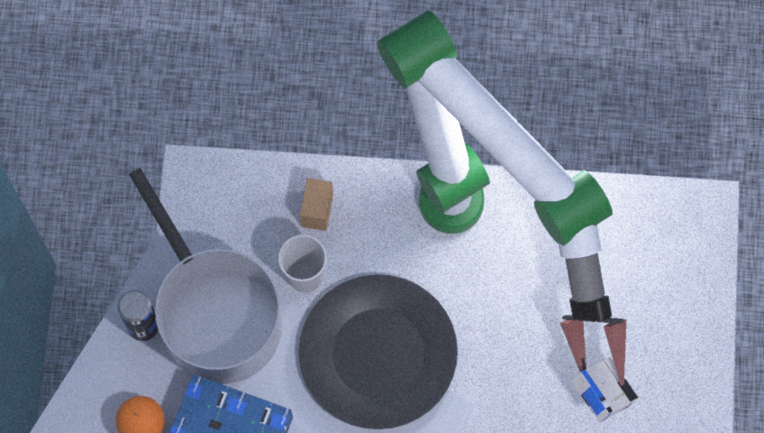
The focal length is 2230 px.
Tell me the distance from the viewpoint to the spot at pixel (x=598, y=187). A rough figure will do. -> 336 centimetres
How far does the spot at pixel (x=388, y=413) sit from the box at (x=604, y=390)? A rough figure will do. -> 39 centimetres
What distance is the can at (x=138, y=315) from the camera at? A rough figure will do. -> 355 centimetres
Is the gap between the camera and the spot at pixel (x=388, y=413) smaller than 280 centimetres? -> no
Tell me how far into the scene the cup at (x=303, y=262) sits, measured from the camera. A rough figure will do. -> 371 centimetres
Taking depth into account, what's the distance between the cup at (x=303, y=262) and the can at (x=138, y=315)? A rough figure will do. -> 31 centimetres
